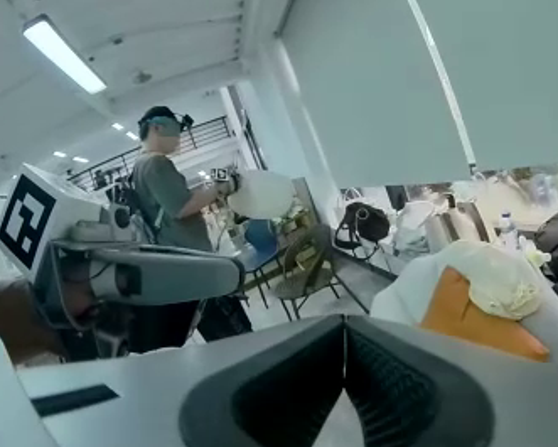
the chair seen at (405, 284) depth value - 112cm
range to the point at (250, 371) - 7cm
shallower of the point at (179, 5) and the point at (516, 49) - the point at (516, 49)
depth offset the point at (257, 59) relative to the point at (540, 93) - 229cm
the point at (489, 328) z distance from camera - 62cm
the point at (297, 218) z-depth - 275cm
